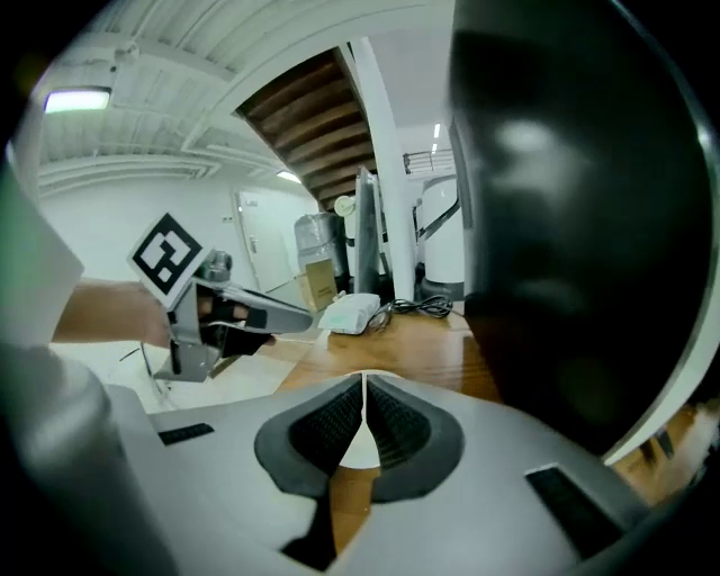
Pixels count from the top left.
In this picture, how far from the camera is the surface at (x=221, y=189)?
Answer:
2.52 metres
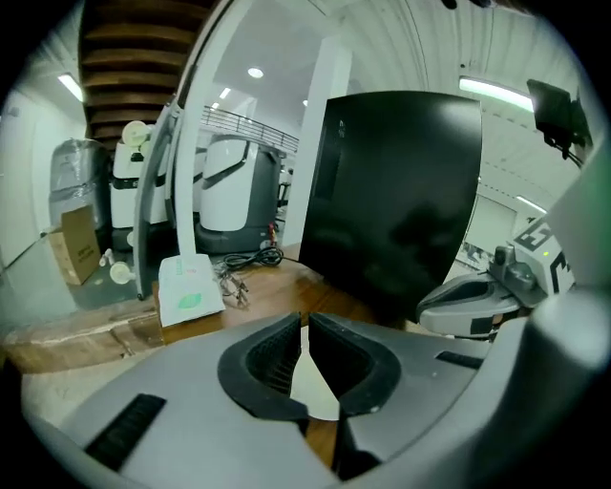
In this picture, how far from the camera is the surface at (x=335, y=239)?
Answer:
0.36 metres
